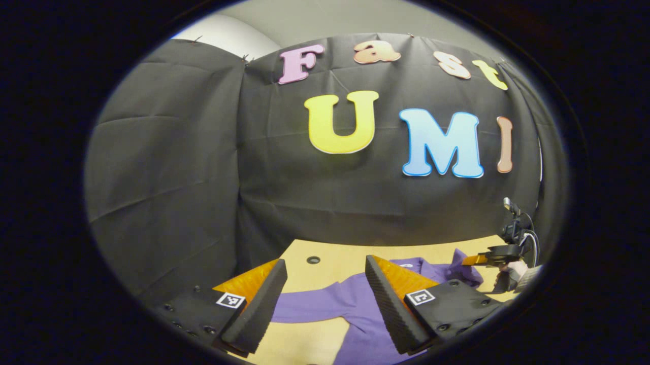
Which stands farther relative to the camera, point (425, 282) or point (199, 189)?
point (199, 189)

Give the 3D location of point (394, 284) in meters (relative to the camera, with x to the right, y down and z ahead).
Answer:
(0.049, 0.077, 0.087)

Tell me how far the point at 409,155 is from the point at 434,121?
9.39 inches

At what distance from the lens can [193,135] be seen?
2.053 ft

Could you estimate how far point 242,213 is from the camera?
96.7 centimetres

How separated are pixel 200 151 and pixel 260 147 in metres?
0.367

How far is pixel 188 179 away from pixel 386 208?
3.293 ft

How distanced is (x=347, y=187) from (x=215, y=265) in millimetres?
952

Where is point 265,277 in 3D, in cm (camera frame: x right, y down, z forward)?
(-4.7, 8.0, 10.3)

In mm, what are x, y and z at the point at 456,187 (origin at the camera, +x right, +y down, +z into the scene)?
(602, -1, 567)

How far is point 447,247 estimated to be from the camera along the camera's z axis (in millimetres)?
595

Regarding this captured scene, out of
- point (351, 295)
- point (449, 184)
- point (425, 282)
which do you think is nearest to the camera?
point (425, 282)

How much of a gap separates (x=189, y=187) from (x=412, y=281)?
0.949 meters

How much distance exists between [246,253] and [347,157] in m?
1.060

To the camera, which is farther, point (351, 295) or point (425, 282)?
point (351, 295)

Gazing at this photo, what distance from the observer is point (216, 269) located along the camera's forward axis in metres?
0.720

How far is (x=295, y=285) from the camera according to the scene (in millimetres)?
473

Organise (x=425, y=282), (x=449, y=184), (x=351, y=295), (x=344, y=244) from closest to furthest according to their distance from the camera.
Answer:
(x=425, y=282) < (x=351, y=295) < (x=449, y=184) < (x=344, y=244)

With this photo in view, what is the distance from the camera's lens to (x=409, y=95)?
0.575 metres

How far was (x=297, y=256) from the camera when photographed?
66.9 cm

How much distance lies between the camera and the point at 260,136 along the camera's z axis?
0.844 m

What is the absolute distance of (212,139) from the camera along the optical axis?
0.760m
